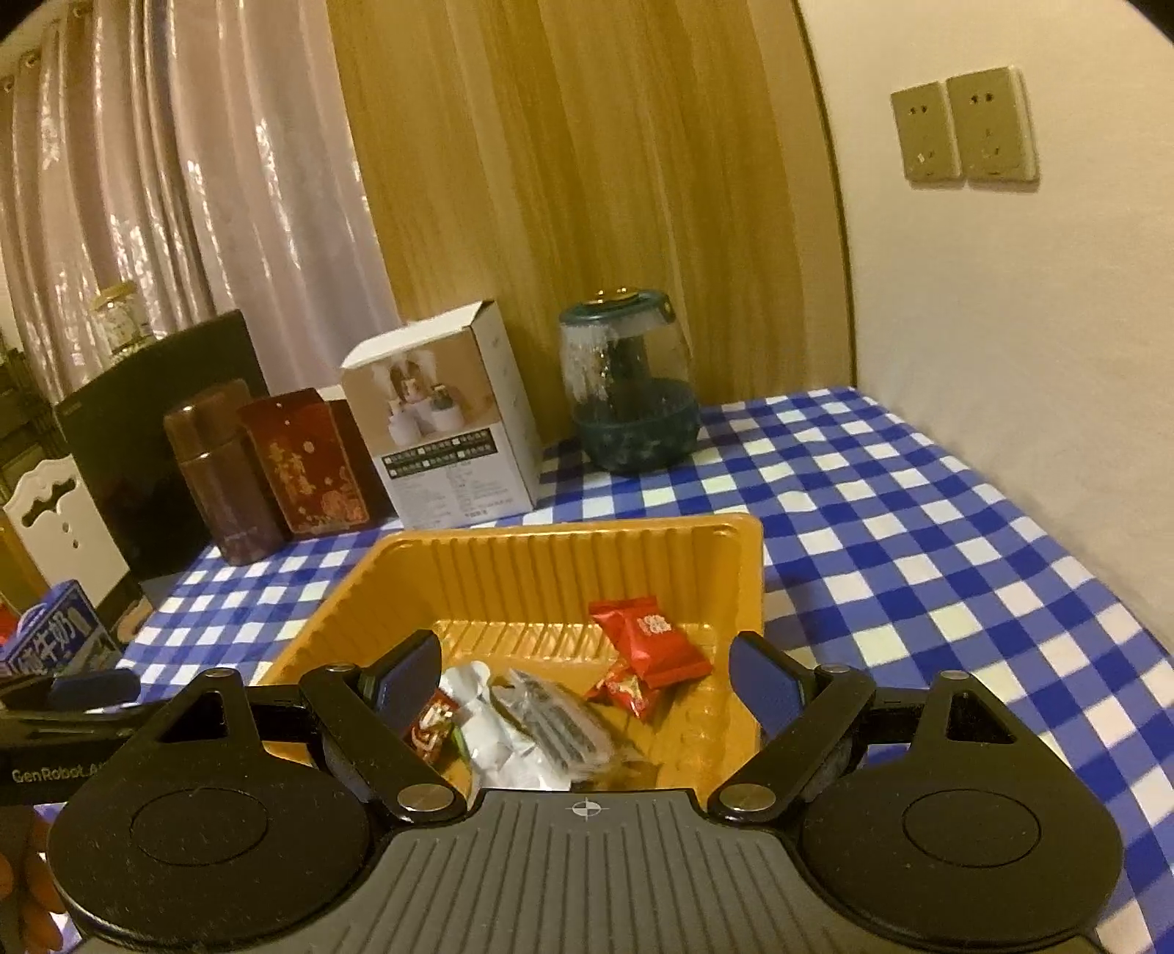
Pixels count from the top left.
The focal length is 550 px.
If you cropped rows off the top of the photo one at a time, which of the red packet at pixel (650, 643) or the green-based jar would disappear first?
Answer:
the green-based jar
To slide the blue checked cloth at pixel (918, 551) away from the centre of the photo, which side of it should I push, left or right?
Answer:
left
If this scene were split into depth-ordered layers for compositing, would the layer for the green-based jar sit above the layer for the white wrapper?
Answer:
no
